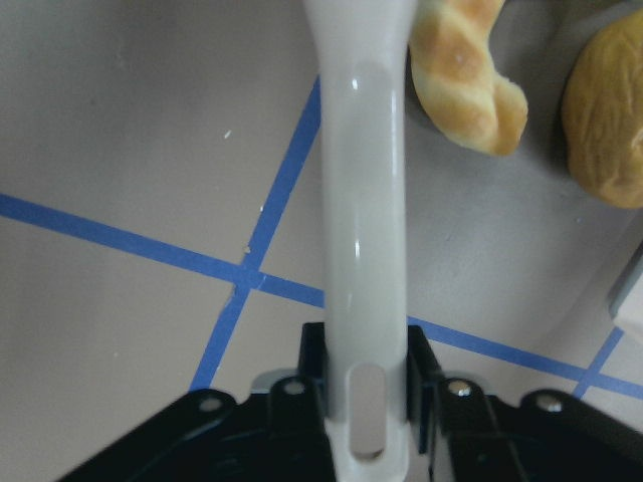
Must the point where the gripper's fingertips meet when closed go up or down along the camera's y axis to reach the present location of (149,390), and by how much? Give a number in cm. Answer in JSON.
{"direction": "down", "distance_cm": 4.1}

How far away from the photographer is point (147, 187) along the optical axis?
20.9 centimetres

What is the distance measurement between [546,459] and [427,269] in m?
0.157

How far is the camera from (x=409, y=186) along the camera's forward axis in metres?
0.234

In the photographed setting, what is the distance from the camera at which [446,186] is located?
0.780ft

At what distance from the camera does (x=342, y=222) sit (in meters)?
0.128

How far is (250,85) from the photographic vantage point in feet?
0.663

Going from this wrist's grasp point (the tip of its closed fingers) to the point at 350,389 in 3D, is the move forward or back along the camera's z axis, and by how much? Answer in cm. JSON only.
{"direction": "back", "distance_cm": 2.9}

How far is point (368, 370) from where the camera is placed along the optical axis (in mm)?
130

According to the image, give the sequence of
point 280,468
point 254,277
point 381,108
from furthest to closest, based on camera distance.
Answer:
point 254,277, point 381,108, point 280,468

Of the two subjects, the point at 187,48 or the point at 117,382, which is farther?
the point at 117,382

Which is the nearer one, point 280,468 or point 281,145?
point 280,468

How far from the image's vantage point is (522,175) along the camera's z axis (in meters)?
0.244

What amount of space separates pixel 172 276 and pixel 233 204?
47 mm

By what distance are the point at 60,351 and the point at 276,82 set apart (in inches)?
6.54

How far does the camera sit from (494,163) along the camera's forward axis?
23.9 cm

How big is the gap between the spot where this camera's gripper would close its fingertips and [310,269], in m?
0.086

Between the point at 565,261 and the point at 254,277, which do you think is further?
the point at 565,261

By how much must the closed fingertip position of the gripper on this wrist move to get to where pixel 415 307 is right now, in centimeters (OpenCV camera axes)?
(3.6, -0.1, 10.2)

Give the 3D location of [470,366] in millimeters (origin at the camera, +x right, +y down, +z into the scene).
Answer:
(85, 77, 285)

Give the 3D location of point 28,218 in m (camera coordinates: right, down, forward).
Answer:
(-0.131, -0.009, 0.204)

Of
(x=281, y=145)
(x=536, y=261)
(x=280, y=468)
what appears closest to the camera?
(x=280, y=468)

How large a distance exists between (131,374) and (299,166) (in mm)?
138

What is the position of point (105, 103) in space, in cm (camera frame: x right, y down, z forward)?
(-9.2, -5.6, 19.4)

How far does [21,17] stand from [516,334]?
28.9 cm

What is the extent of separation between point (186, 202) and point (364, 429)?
132 mm

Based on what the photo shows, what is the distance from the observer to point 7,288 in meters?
0.213
